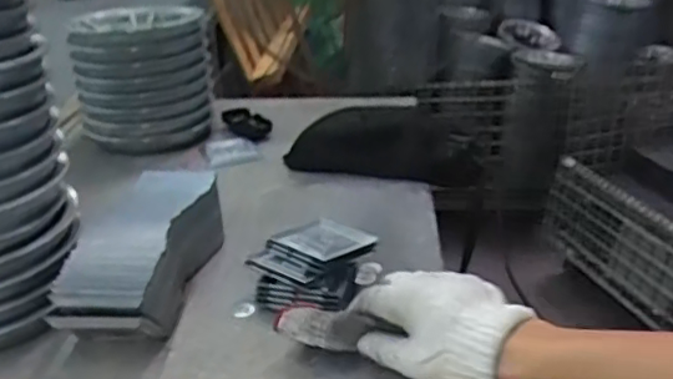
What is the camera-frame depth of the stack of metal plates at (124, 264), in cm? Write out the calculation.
Edges: (190, 171), (97, 334)
True span across the line of sight ≈ 20.1 cm
Apparent span = √((190 - 97)² + (334 - 171)²) = 188 px
Focal length ≈ 700 px
Distance = focal length × true span / apparent span = 700 × 20.1 / 188 = 74.8 cm
